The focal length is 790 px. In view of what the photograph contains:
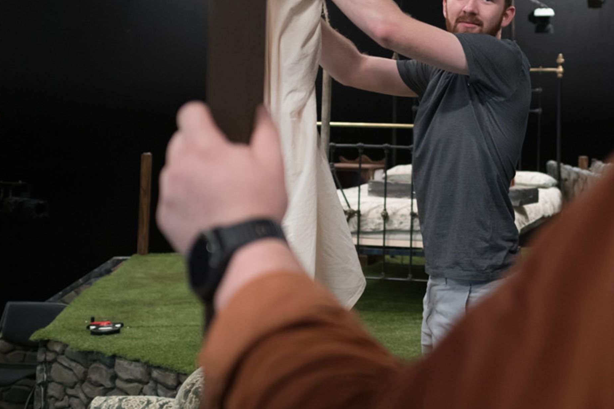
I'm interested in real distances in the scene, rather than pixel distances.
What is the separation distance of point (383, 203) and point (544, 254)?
5.91 m

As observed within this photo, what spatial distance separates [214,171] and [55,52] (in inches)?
333

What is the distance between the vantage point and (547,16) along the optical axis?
7.64 metres

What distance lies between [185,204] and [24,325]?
5899mm

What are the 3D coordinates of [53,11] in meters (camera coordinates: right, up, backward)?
(-2.60, 2.01, -8.49)

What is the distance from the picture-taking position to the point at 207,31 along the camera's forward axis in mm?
8524

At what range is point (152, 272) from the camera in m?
6.97

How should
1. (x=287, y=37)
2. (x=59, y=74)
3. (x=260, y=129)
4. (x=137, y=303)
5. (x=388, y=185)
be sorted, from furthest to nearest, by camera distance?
(x=59, y=74), (x=388, y=185), (x=137, y=303), (x=287, y=37), (x=260, y=129)

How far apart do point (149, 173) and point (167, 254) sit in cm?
89

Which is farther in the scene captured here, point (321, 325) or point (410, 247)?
point (410, 247)

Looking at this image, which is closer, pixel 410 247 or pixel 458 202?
pixel 458 202

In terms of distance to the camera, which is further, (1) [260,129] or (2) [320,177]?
(2) [320,177]

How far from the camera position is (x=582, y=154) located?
29.8 feet

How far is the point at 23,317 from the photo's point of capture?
619 centimetres

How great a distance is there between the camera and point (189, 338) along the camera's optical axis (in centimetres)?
502

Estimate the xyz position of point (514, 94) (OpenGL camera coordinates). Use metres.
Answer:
(0.59, 0.31, -2.20)

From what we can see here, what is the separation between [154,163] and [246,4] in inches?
317

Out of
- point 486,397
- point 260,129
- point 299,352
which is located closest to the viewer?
point 486,397

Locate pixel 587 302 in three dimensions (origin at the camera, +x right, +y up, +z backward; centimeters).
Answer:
(16, -6, -44)

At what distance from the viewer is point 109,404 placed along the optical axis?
398cm

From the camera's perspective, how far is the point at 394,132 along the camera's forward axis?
772 cm

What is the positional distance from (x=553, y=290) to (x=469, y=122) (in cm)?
182

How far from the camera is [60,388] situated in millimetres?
5183
